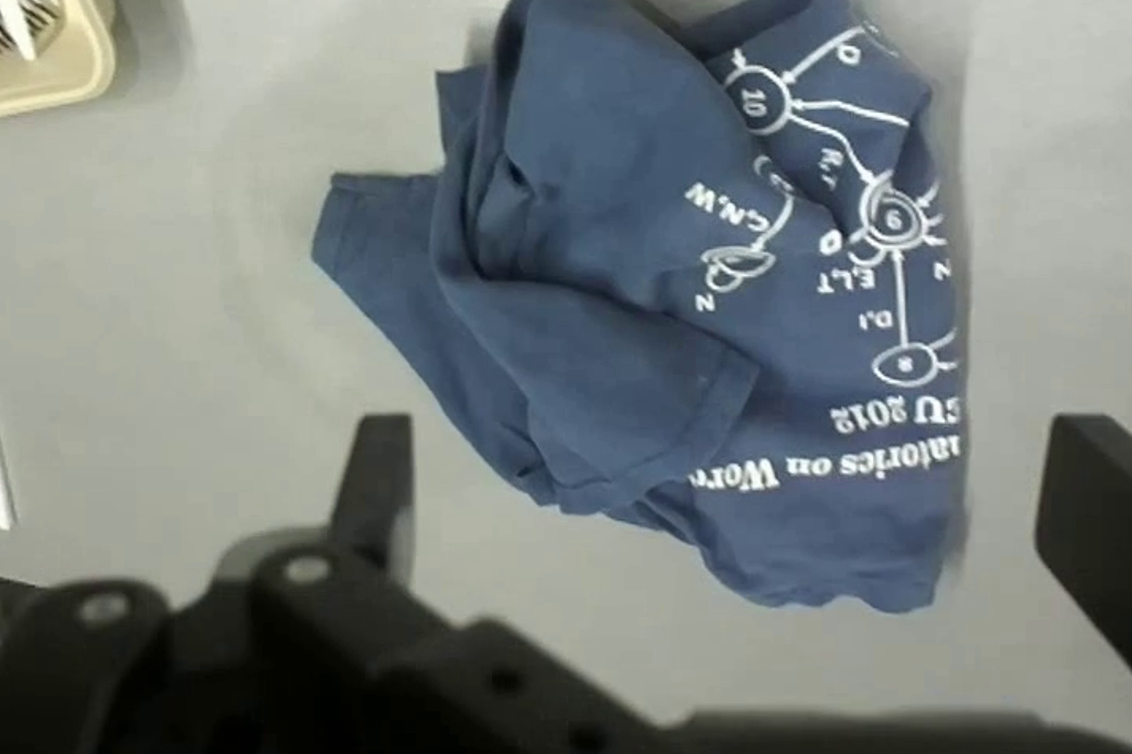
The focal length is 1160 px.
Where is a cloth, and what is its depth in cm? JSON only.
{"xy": [651, 283], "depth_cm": 47.5}
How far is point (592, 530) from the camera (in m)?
0.667
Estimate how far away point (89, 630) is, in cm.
10.4
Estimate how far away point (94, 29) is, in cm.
50.9
